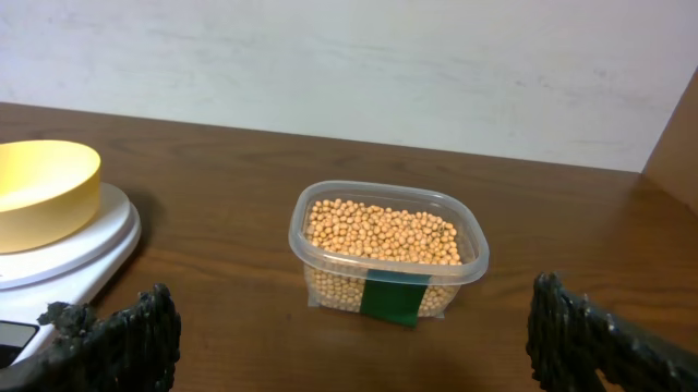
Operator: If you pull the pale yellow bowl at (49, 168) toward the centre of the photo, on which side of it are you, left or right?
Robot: Right.
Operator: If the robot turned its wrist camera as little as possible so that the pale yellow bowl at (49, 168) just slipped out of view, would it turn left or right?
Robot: Right.
